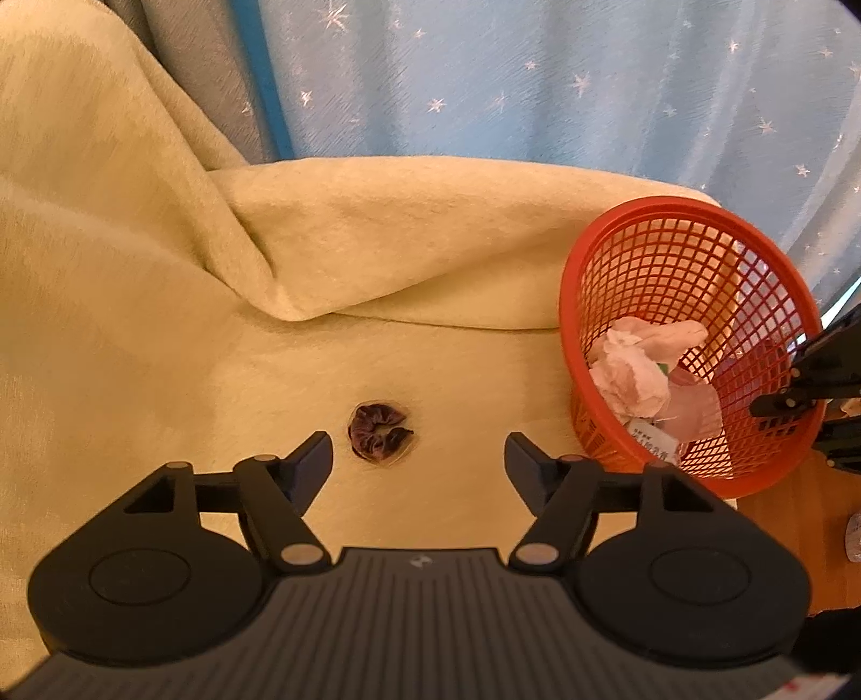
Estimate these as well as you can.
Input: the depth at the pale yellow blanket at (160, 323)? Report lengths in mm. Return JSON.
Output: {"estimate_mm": 263}
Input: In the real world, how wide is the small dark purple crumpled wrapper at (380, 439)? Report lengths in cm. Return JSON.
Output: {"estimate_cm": 5.4}
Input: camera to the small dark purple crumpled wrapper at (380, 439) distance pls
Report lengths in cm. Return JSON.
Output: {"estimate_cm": 31.7}
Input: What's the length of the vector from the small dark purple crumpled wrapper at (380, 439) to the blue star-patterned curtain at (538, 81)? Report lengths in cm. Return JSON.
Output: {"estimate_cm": 36.8}
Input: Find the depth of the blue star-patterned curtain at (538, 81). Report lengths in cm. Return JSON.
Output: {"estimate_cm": 33.1}
